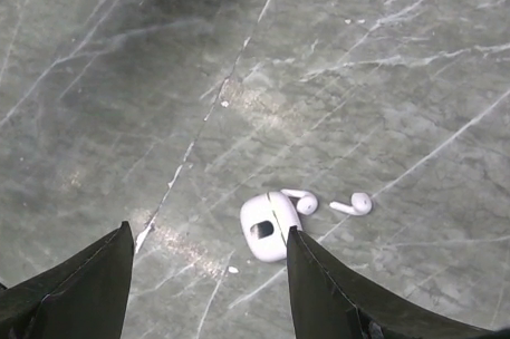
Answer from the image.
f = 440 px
Q: gripper has to go right for the white charging case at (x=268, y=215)?
A: Yes.
Q: how much do we shift the wrist sideways to center the fingers on the earbud at (x=363, y=204)
Tell me briefly.
A: From here, 0.112 m to the right.
Q: what depth is the earbud at (x=363, y=204) at
Tell me briefly.
A: Around 0.339 m.
